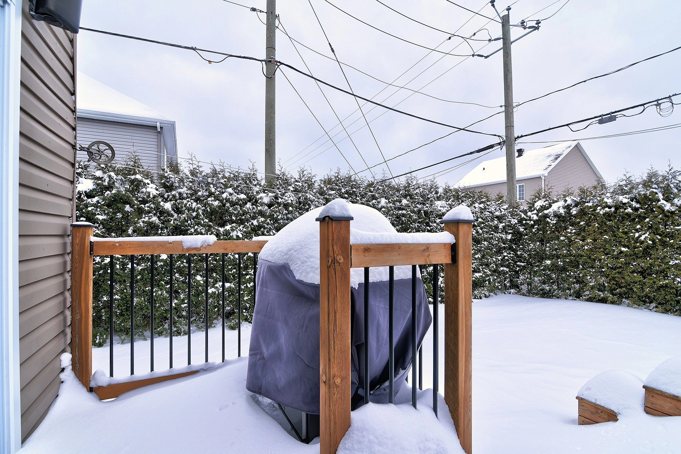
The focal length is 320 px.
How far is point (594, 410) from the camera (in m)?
1.549
